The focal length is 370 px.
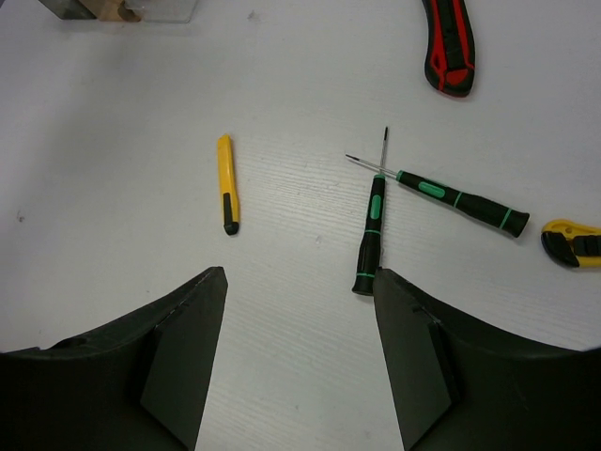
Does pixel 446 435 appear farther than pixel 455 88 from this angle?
No

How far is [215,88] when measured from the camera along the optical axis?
39.3 cm

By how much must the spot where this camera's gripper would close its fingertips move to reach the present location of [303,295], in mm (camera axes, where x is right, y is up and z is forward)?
(5, -36, 148)

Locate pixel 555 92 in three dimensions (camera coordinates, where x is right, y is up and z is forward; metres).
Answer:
(0.200, 0.102, 0.284)

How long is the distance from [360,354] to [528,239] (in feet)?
0.477

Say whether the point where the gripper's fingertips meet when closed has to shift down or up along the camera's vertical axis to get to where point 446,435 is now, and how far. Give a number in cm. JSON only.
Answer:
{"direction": "down", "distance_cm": 2.3}

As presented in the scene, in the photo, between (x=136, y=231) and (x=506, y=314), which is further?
(x=136, y=231)

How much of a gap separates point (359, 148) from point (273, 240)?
10.8cm

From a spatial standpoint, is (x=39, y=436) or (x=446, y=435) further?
(x=446, y=435)

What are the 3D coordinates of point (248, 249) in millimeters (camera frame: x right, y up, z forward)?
(-43, -22, 324)

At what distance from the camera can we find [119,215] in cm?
38.1

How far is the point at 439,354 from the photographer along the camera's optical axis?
0.077m

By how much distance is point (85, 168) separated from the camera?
1.369ft

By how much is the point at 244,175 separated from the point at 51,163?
263mm

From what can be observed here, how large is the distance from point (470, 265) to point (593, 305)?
0.250ft

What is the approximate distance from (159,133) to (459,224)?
0.313 m

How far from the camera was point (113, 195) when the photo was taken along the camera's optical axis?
0.392 meters

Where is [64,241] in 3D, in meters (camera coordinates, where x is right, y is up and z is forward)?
(-0.251, -0.018, 0.395)

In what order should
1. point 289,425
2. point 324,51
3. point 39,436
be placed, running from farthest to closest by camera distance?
point 324,51
point 289,425
point 39,436

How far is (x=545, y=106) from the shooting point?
0.283 metres

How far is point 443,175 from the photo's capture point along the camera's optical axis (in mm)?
291

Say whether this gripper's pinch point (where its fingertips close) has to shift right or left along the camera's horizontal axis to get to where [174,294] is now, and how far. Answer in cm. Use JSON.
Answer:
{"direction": "left", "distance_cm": 3.7}

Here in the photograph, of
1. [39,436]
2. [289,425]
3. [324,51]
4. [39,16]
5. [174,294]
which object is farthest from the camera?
[39,16]

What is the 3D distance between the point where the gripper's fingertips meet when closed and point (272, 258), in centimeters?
16.7

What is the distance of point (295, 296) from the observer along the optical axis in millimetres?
299

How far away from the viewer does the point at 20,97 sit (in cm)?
49.9

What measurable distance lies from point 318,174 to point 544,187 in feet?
0.564
